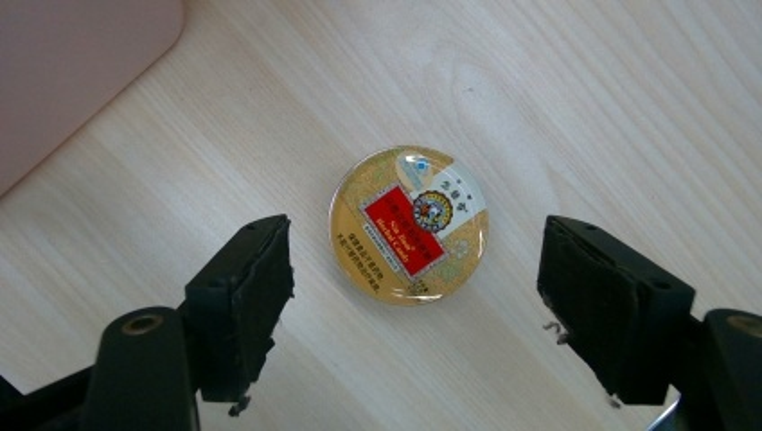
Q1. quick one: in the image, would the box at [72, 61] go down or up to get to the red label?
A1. Down.

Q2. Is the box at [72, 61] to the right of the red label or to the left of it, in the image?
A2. Left.

